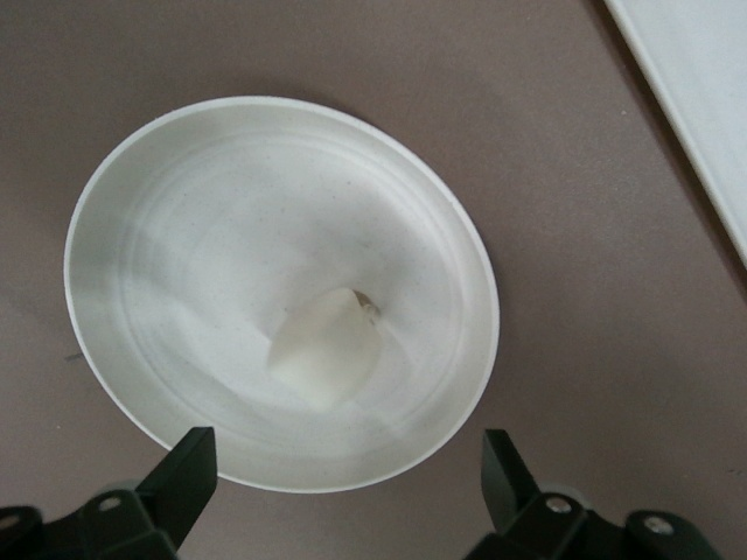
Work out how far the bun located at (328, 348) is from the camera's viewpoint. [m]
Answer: 0.211 m
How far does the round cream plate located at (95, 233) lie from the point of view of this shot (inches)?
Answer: 7.8 in
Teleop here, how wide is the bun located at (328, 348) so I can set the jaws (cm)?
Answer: 4.9 cm
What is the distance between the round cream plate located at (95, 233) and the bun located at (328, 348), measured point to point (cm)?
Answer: 11.5 cm
